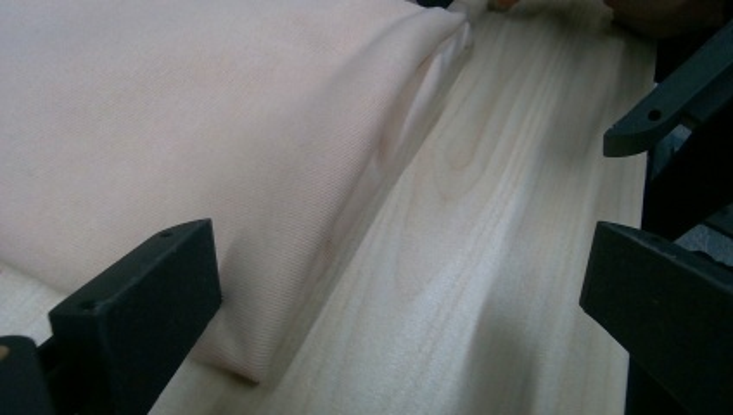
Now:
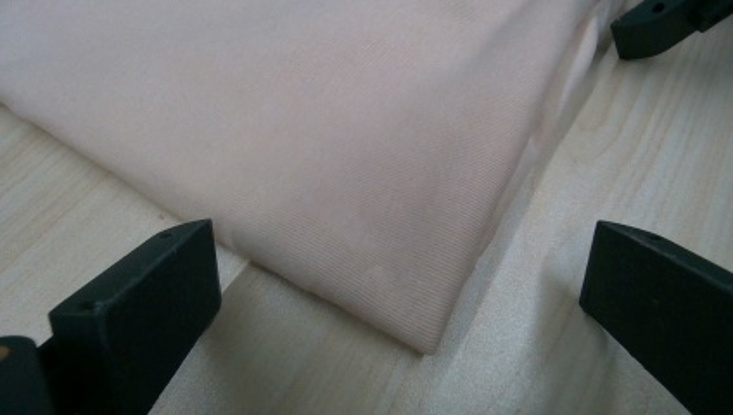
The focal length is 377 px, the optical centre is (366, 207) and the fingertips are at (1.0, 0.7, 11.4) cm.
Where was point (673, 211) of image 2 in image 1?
[523, 244]
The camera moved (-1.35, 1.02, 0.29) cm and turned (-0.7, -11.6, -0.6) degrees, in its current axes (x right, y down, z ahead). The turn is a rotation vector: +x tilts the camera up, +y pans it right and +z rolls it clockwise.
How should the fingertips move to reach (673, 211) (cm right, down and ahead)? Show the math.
Same point in image 1: (523, 244)
Lens distortion: small
Corrected for the turn = (523, 244) rotated by (0.7, 11.6, 0.6) degrees = (622, 246)
Disparity in x = 622 − 673 = -51 px
Pixels from centre = 622 − 366 = 256 px
Depth = (focal length × move right − pixels from centre × move ahead) / disparity = (377 × (-1.35) − 256 × 0.29) / (-51) = (-508.95 − 74.24) / (-51) = -583.19 / (-51) = 11.4 cm
Right of the camera = (x − centre x) × depth / focal length = (673 − 366) × 11.4 / 377 = 9.3 cm
Down from the camera = (y − centre y) × depth / focal length = (211 − 207) × 11.4 / 377 = 0.1 cm
Offset = (right, down, depth) − fingertips = (9.3, 0.1, 11.4) − (1.0, 0.7, 11.4) = (8.3, -0.6, 0.0) cm
Between the fingers? no
